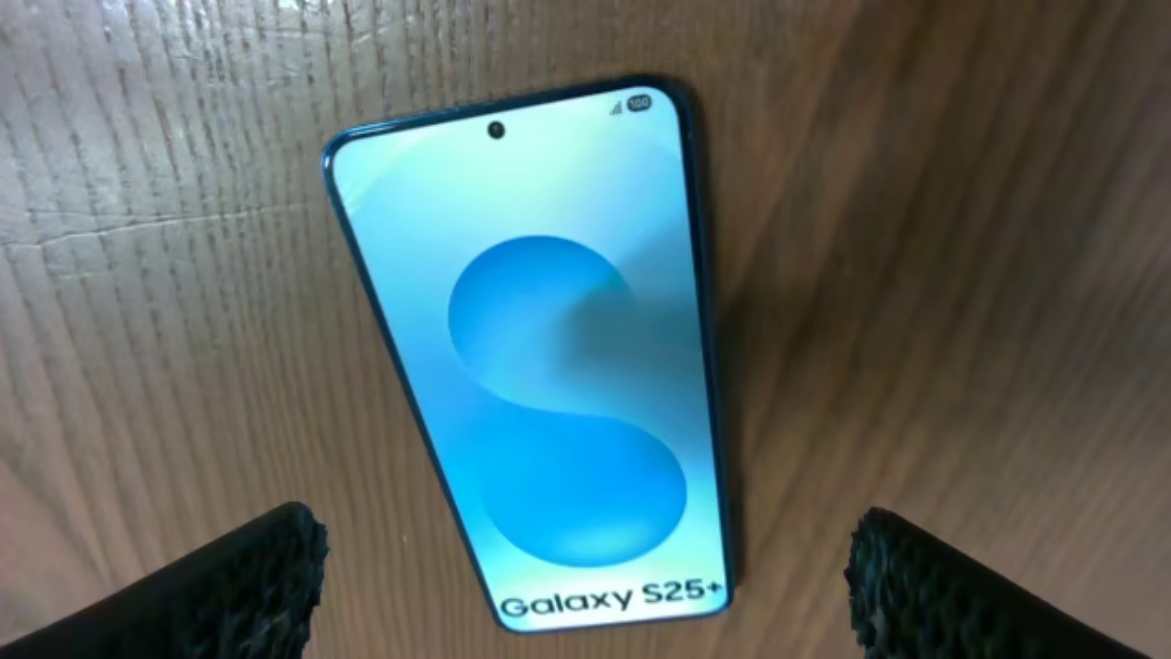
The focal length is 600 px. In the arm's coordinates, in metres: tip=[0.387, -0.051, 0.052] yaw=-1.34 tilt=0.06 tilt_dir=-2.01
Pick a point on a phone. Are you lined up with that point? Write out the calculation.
Phone: at (518, 202)
Going straight down, the gripper lands at: (575, 361)
Offset right in the picture ≈ -0.012 m
Offset up in the picture ≈ 0.039 m
Picture right, in the arm's axes = (cos(yaw), sin(yaw)) = (cos(-1.34), sin(-1.34)) = (0.229, -0.973)
Picture up, in the arm's axes = (-sin(yaw), cos(yaw)) = (0.973, 0.229)
Move = offset right × picture right + offset up × picture up = -0.012 × (0.229, -0.973) + 0.039 × (0.973, 0.229) = (0.035, 0.021) m
Target = tip + move = (0.387, -0.051) + (0.035, 0.021) = (0.422, -0.030) m
Distance to move = √(0.035² + 0.021²) = 0.041 m
Lined up (within 0.02 m)? 0.041 ≥ 0.02, so no
